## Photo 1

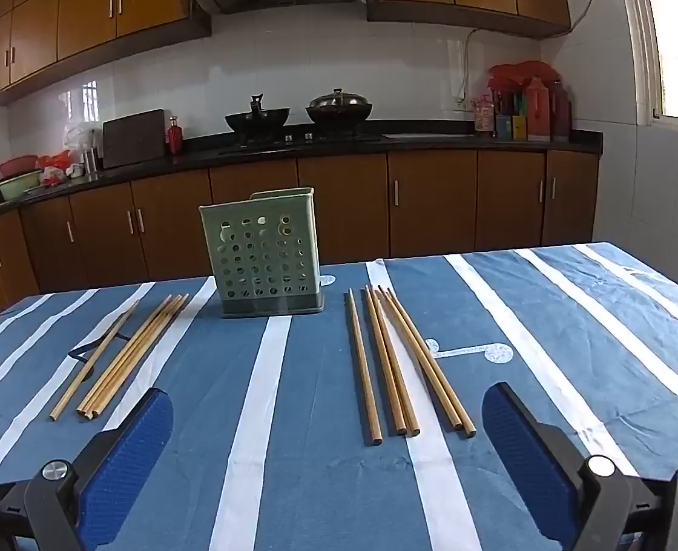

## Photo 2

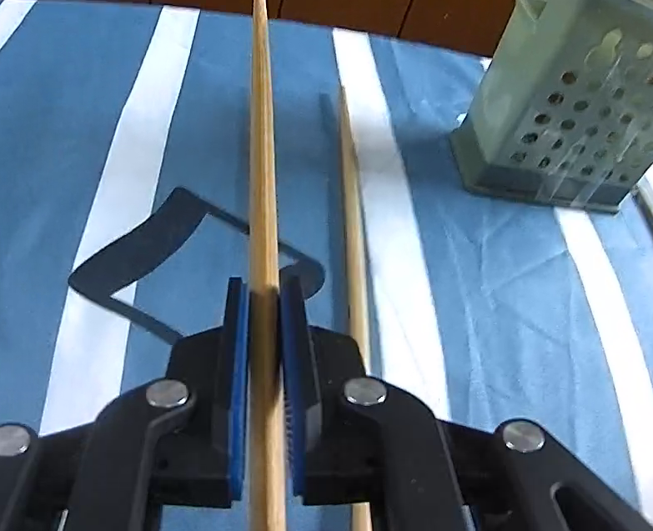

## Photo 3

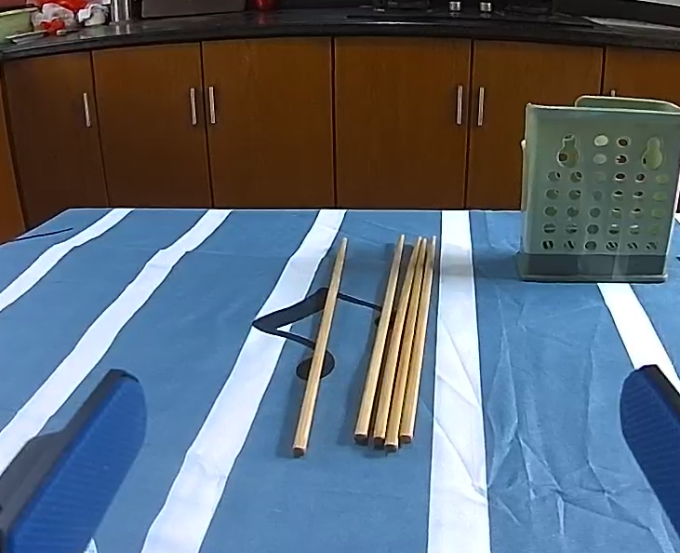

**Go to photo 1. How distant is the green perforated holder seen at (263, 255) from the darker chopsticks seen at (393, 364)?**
Between the darker chopsticks seen at (393, 364) and the green perforated holder seen at (263, 255), the distance is 0.19 m.

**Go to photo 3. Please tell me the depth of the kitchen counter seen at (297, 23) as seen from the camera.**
The distance between the lens and the kitchen counter seen at (297, 23) is 1.45 m.

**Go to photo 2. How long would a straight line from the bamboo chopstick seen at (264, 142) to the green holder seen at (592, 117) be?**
The distance separating the bamboo chopstick seen at (264, 142) and the green holder seen at (592, 117) is roughly 0.19 m.

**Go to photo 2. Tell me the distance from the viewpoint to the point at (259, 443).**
Relative to the camera, the point at (259, 443) sits at a depth of 0.11 m.

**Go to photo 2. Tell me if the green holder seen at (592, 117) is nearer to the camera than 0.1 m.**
No.

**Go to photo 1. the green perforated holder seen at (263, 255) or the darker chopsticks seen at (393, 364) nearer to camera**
Of the green perforated holder seen at (263, 255) and the darker chopsticks seen at (393, 364), the lower depth value goes to the darker chopsticks.

